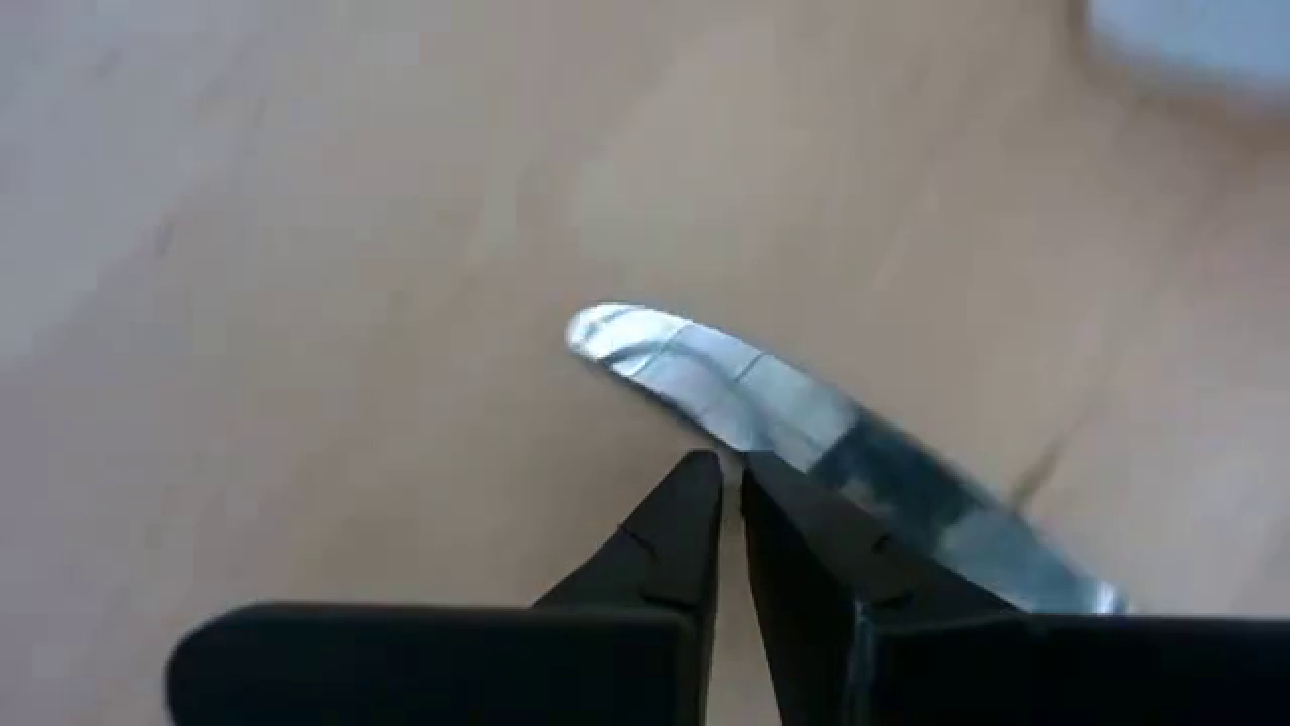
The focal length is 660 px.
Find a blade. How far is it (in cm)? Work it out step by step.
Location: (740, 394)
Edge pixels: (585, 309), (1125, 606)
Span in the image = √((1125 − 585)² + (606 − 309)²) = 616 px
True span ≈ 10.8 cm
Depth = focal length × true span / span in the image = 660 × 10.8 / 616 = 11.6 cm
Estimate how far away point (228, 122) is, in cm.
11.3
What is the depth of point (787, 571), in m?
0.078
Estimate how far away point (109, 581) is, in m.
0.101
